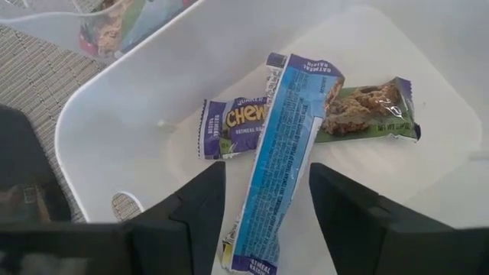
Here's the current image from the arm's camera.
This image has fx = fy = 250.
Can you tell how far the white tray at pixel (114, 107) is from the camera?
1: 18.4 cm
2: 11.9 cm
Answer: 2: 11.9 cm
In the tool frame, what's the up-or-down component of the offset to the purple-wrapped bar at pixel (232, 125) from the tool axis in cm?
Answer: Up 0.9 cm.
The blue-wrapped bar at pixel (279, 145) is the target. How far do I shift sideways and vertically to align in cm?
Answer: Right 0.7 cm; up 0.8 cm.
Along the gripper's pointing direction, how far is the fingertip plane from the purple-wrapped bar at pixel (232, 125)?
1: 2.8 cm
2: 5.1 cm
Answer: 2: 5.1 cm
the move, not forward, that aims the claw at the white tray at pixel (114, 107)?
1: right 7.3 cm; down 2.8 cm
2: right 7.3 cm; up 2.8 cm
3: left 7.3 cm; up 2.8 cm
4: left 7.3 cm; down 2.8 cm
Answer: 3: left 7.3 cm; up 2.8 cm
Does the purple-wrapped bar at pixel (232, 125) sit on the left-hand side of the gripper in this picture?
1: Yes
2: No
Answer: 1: Yes
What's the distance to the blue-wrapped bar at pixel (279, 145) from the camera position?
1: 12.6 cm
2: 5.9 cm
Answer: 1: 12.6 cm
